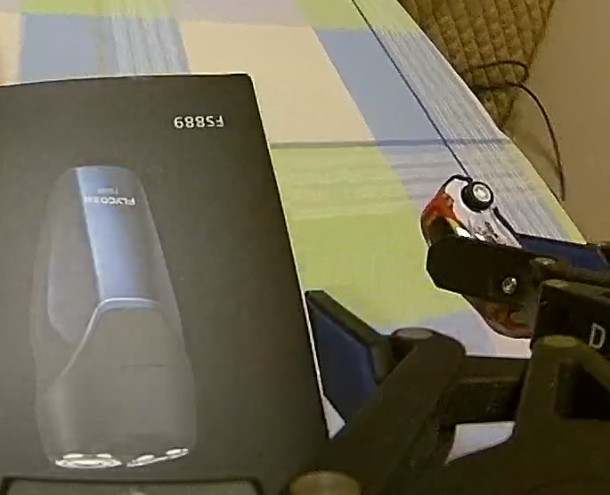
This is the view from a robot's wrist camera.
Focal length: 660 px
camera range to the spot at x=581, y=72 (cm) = 108
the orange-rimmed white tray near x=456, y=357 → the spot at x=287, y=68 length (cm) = not in view
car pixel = x=469, y=211
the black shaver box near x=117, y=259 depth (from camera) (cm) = 13
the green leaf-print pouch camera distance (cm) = no green leaf-print pouch visible
